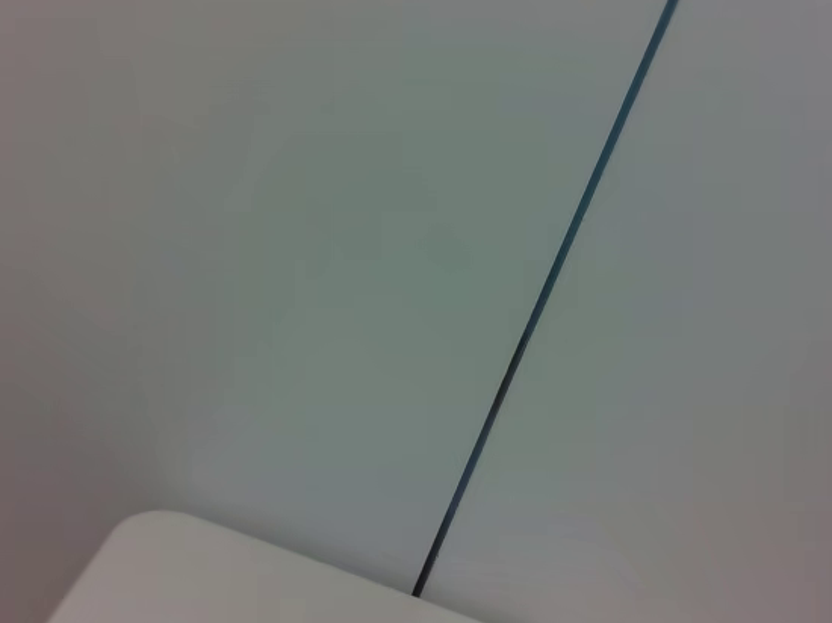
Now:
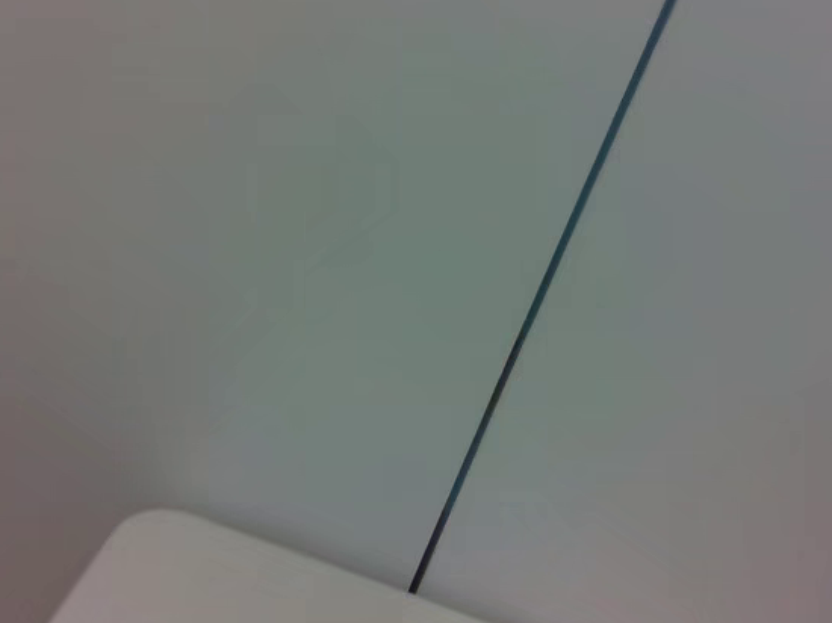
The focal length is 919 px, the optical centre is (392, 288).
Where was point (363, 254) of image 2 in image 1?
[363, 260]
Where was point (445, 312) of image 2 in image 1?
[446, 318]
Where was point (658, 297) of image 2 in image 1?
[661, 303]
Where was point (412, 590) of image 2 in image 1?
[415, 593]
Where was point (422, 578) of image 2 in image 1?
[426, 581]
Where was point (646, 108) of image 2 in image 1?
[648, 113]
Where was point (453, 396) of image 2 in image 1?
[454, 402]
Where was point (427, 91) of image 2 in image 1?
[426, 96]
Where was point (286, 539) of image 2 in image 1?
[288, 543]
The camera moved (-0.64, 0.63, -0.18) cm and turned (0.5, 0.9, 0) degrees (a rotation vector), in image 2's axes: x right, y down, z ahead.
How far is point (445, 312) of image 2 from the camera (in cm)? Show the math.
Match in image 1: (446, 318)
Lens distortion: small
Without the rotation = (446, 318) rotated by (-0.5, -0.9, 0) degrees = (432, 326)
Disparity in y = 326 - 312 = 14 px
Pixels from centre = 326 - 288 = 38 px
Depth = (focal length * move down - pixels from centre * move ahead) / disparity = (919 * 0.63 - 38 * (-0.18)) / 14 = (578.97 - (-6.84)) / 14 = 585.81 / 14 = 41.8 cm
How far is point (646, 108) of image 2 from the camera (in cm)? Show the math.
Match in image 1: (648, 113)
Lens distortion: small
Without the rotation = (648, 113) rotated by (-0.5, -0.9, 0) degrees = (632, 122)
Disparity in x = 632 - 646 = -14 px
Pixels from centre = 632 - 392 = 240 px
Depth = (focal length * move right - pixels from centre * move ahead) / disparity = (919 * (-0.64) - 240 * (-0.18)) / (-14) = (-588.16 - (-43.2)) / (-14) = -544.96 / (-14) = 38.9 cm
